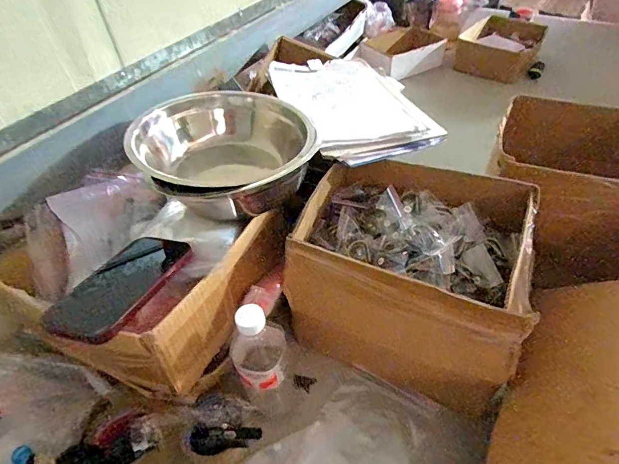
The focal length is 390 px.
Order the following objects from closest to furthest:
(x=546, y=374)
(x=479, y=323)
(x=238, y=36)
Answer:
(x=479, y=323) → (x=546, y=374) → (x=238, y=36)

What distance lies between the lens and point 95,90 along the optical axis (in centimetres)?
56.4

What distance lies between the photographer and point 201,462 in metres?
0.523

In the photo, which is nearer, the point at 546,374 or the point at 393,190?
the point at 546,374

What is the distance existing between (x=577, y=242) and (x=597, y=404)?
0.782 feet

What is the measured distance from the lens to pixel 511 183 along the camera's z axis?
0.550m

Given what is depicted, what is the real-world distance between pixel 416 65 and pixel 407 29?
0.257m

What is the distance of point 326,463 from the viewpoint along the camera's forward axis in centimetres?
54.1

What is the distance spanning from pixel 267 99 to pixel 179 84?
182 mm

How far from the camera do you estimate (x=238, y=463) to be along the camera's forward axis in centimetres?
52.9

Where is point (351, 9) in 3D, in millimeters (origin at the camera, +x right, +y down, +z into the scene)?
(137, -706, 1242)

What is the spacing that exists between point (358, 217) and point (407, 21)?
1.152 meters

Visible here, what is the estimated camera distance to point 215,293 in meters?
0.473

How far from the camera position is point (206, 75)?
2.415 feet

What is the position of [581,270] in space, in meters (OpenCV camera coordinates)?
(0.384, 0.054, 0.539)

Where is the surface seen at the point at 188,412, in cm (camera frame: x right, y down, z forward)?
(-15.7, 23.7, 52.4)

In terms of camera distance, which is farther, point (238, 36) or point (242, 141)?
point (238, 36)

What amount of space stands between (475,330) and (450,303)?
1.68 inches

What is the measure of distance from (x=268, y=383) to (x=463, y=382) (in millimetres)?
252

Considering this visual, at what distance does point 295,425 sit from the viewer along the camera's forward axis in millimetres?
566

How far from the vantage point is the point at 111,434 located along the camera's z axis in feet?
1.736

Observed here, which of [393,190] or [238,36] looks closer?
[393,190]

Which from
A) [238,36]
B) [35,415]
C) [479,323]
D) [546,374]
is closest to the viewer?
[479,323]
